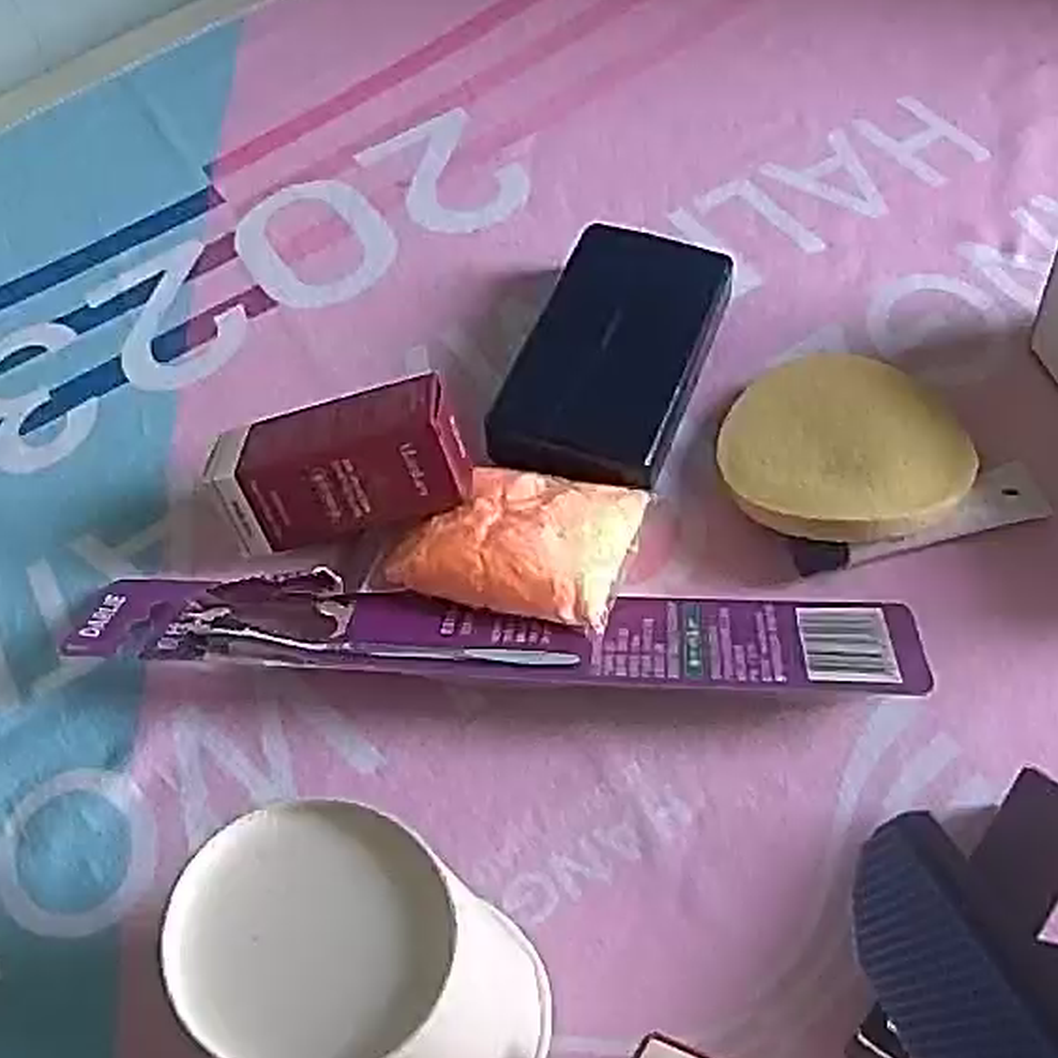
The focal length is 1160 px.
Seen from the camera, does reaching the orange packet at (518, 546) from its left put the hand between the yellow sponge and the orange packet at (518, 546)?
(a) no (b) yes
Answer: a
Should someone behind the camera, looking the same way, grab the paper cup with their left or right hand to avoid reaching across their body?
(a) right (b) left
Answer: b
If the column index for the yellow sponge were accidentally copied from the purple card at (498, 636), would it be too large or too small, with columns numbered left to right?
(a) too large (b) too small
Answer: b
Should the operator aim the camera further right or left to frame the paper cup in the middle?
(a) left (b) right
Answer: a
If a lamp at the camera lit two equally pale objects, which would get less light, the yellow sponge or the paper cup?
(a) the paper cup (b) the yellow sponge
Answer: b
